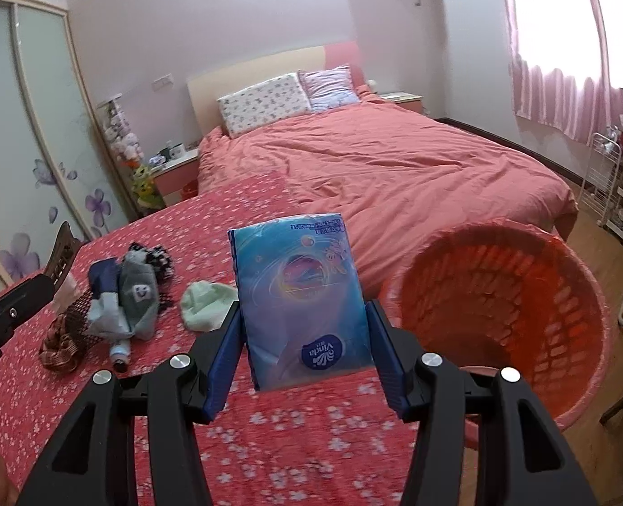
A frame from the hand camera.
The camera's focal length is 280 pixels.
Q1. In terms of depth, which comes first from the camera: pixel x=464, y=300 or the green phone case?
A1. not in the image

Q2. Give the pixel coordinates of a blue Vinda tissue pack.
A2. x=301, y=296

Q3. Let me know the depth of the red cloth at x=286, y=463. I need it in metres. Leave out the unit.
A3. 0.15

